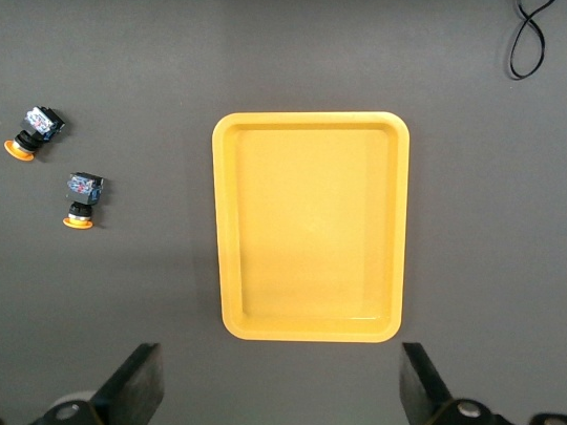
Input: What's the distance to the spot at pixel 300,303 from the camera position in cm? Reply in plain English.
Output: It's 62.6 cm away.
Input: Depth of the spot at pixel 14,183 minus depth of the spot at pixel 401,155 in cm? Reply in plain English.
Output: by 9.4 cm
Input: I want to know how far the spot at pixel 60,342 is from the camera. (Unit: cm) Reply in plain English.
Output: The spot at pixel 60,342 sits about 68.9 cm away.
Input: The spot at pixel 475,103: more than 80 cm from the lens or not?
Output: No
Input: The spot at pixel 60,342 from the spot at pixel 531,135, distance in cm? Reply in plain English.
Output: Estimated: 79.8 cm.
